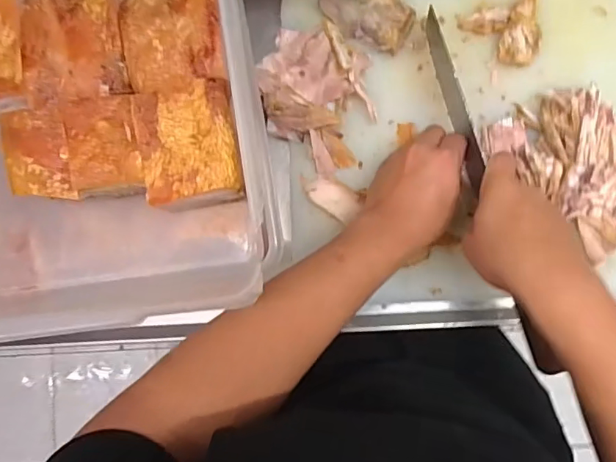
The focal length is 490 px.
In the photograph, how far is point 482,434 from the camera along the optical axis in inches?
10.64

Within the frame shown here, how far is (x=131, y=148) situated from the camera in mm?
355

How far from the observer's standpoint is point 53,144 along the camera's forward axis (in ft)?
1.147

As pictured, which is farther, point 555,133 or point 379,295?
point 379,295

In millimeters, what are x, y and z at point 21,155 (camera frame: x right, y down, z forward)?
(-205, -55, 354)

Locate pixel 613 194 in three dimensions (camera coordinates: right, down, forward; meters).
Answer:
(0.280, -0.034, 0.437)

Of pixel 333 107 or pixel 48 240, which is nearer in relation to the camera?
pixel 48 240

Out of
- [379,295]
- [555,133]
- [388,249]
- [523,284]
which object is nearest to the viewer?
[523,284]

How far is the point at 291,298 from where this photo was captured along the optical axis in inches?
14.38

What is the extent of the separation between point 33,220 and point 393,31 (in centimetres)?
36.3

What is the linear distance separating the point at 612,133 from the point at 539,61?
0.100 m

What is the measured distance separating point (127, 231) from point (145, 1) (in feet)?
0.596

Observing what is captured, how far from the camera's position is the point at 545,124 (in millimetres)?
452

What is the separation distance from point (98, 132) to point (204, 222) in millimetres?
105

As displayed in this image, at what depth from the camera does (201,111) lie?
345 mm

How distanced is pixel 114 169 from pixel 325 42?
0.811ft

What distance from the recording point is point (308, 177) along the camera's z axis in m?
0.485

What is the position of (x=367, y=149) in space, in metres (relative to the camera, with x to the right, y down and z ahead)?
(0.061, -0.083, 0.489)

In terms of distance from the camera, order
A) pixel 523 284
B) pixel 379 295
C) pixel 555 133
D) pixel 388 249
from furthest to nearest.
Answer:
pixel 379 295 > pixel 555 133 > pixel 388 249 > pixel 523 284

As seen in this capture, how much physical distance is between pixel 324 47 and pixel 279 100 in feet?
0.246

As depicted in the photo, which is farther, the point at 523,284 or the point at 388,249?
the point at 388,249

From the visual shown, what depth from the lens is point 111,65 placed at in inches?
14.22

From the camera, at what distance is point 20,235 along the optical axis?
40.7 cm
